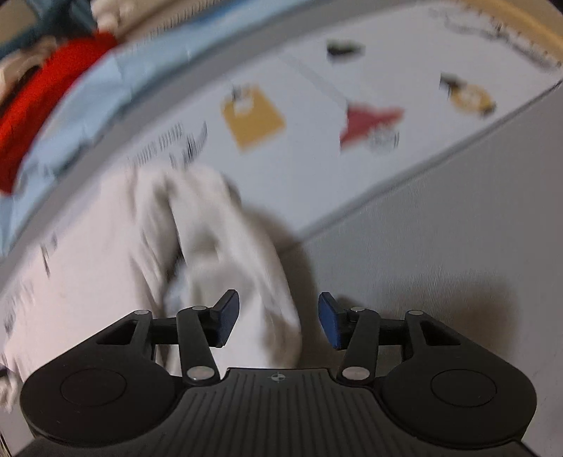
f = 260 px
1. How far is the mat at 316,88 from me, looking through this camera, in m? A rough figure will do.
0.29
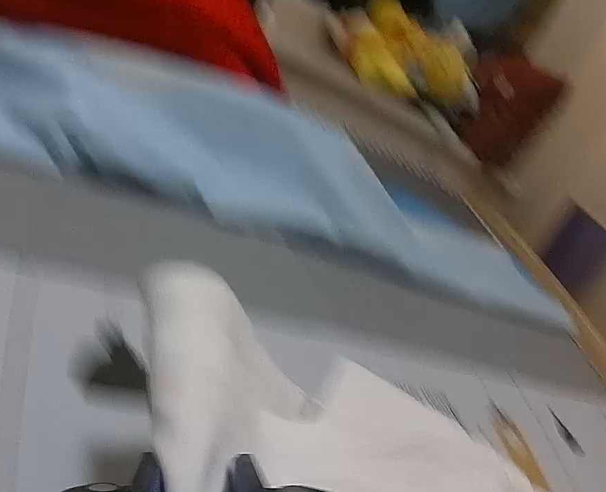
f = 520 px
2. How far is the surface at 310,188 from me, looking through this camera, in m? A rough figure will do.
0.65
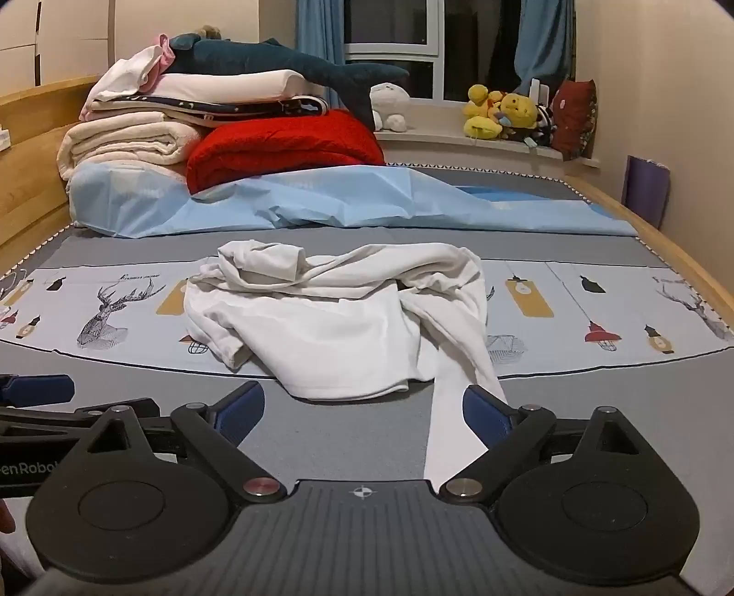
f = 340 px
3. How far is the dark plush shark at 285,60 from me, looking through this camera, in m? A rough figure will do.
0.86
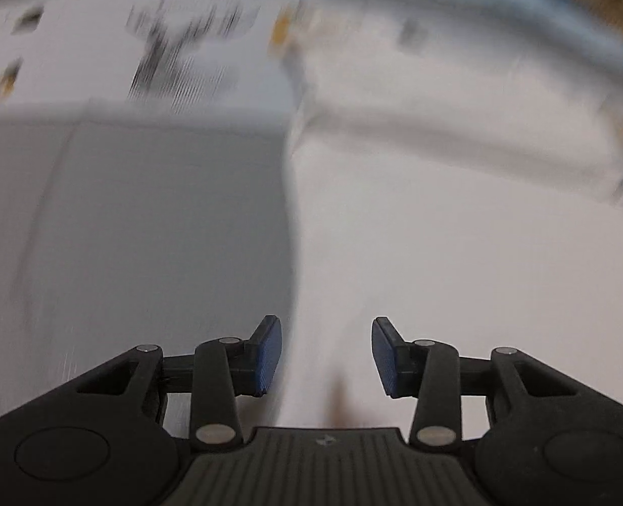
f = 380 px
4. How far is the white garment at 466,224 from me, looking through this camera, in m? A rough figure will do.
0.34
